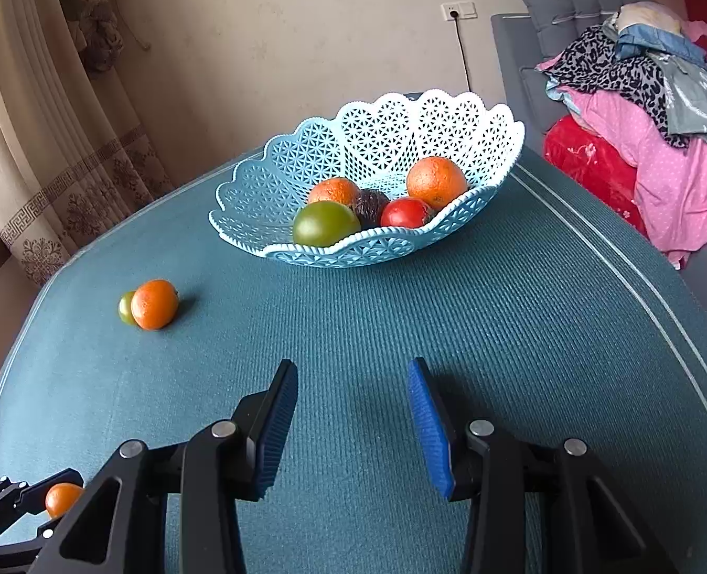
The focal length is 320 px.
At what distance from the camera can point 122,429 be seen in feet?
0.521

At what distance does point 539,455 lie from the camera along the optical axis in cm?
6.8

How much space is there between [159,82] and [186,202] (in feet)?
3.825

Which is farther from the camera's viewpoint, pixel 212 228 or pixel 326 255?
pixel 212 228

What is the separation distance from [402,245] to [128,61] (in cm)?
160.7

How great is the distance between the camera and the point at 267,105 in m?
1.225

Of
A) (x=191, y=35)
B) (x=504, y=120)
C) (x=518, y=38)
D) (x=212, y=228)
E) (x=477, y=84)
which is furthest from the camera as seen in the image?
(x=477, y=84)

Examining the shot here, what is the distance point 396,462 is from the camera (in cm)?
11.2

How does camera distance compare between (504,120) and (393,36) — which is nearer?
(504,120)

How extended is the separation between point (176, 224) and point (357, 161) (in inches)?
9.79

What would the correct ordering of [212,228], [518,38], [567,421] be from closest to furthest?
[567,421] < [212,228] < [518,38]

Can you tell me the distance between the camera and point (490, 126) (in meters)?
0.198

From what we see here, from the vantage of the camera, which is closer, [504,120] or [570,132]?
[504,120]

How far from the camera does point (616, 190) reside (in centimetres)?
84.9

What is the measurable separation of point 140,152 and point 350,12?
1.095 meters

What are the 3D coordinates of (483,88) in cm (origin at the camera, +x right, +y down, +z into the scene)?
(65.3, -98.8, 129.9)

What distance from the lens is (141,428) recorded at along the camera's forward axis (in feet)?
0.512

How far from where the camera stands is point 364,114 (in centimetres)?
27.4

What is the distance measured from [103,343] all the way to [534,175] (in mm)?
408

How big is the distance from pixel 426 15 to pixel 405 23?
0.372ft

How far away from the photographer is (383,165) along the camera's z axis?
275mm

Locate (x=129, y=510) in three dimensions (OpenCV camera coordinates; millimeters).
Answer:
(-47, 47, 43)

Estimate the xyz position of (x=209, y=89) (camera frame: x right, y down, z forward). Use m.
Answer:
(-0.626, -0.858, 1.115)
